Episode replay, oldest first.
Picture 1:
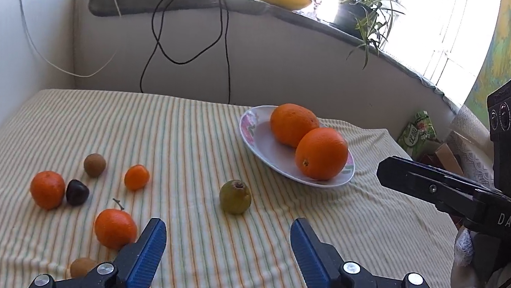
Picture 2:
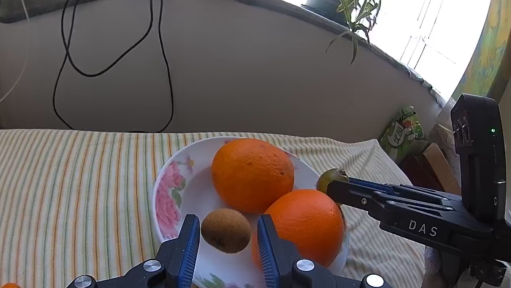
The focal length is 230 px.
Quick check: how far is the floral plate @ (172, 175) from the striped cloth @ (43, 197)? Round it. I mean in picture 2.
5 inches
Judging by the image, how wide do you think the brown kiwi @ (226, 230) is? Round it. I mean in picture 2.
1 inch
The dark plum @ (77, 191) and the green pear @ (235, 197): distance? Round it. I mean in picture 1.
6 inches
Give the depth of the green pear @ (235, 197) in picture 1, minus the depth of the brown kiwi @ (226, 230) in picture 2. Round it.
5 inches
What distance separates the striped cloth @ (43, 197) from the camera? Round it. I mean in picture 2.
6 inches
